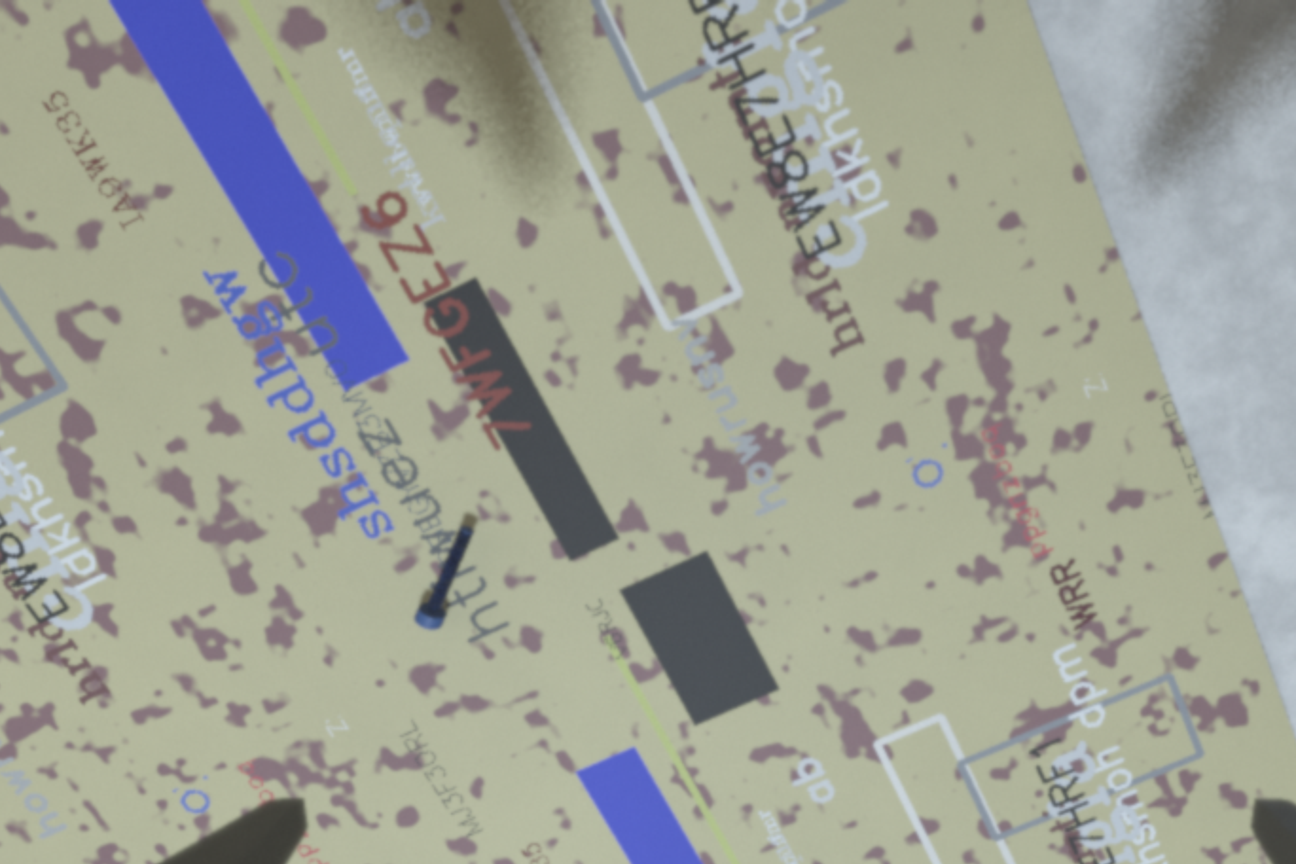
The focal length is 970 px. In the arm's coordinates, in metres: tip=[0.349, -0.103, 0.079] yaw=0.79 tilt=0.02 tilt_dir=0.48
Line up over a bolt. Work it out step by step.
Bolt: at (432, 609)
Spot straight below the gripper: (773, 501)
Offset right in the picture ≈ -0.067 m
Offset up in the picture ≈ -0.022 m
Picture right, in the arm's axes = (cos(yaw), sin(yaw)) = (cos(0.79), sin(0.79)) = (0.704, 0.710)
Picture up, in the arm's axes = (-sin(yaw), cos(yaw)) = (-0.710, 0.704)
Move = offset right * picture right + offset up * picture up = -0.067 * (0.704, 0.710) + (-0.022) * (-0.710, 0.704) = (-0.032, -0.063) m
Target = tip + move = (0.349, -0.103) + (-0.032, -0.063) = (0.317, -0.166) m
Distance to move = sqrt((-0.032)^2 + (-0.063)^2) = 0.071 m
Already lined up (within 0.02 m)? 0.071 >= 0.02, so no
